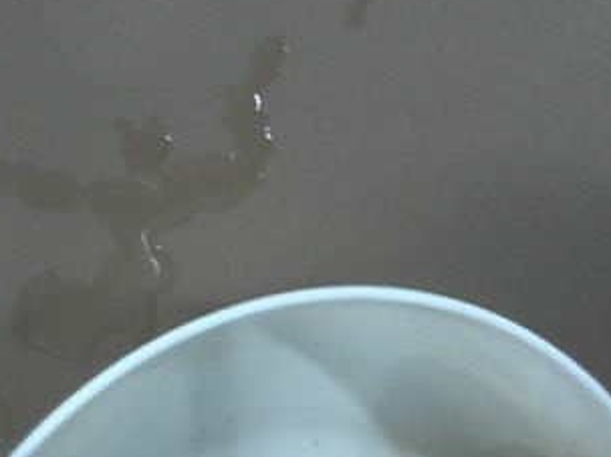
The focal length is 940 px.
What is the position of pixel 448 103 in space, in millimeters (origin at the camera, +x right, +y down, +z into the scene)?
(29, -25, 185)

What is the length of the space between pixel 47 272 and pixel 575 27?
11.5 centimetres

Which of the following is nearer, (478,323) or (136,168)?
(478,323)

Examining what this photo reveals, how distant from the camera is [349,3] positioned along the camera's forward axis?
0.178 m

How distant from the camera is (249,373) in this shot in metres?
0.178

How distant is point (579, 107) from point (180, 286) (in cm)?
8.9

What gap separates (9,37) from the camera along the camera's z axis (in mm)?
165

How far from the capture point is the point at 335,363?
0.590 ft

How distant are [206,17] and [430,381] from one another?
8.0cm

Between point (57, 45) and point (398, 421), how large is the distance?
0.095m

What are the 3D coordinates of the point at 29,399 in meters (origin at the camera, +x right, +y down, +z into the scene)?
(-0.049, 0.030, 0.173)

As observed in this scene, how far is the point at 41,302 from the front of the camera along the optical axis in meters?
0.171

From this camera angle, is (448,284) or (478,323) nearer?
(478,323)

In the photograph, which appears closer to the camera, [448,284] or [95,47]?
[95,47]

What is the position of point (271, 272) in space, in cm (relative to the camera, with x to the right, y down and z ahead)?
(-0.6, 0.8, 18.0)

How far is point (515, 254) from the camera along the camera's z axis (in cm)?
19.1

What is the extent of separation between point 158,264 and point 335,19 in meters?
0.057

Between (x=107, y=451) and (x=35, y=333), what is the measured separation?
2.5 centimetres

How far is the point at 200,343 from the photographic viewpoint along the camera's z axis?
0.171 m

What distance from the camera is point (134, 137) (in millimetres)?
172

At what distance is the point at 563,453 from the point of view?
169 millimetres
